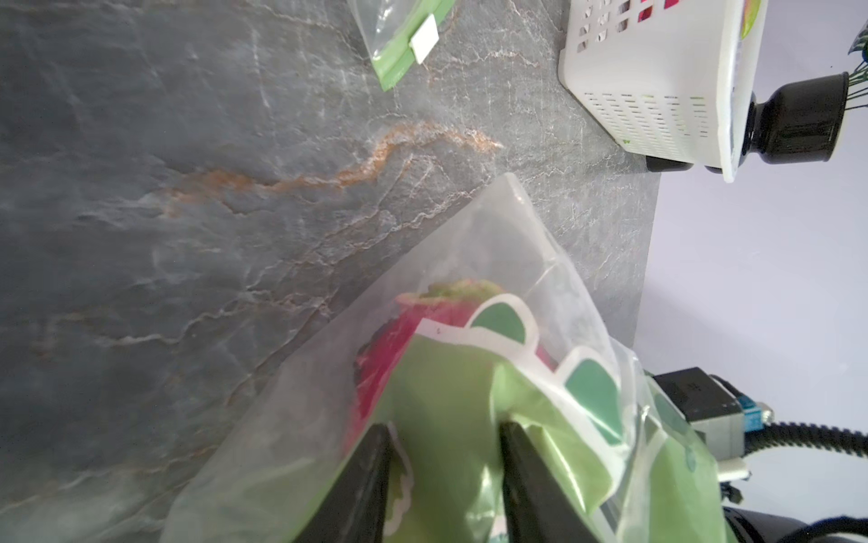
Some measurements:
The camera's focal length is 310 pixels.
How far are the fingers' ends from the white basket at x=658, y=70?
Options: 4.9 inches | 9.1 inches
9.1 inches
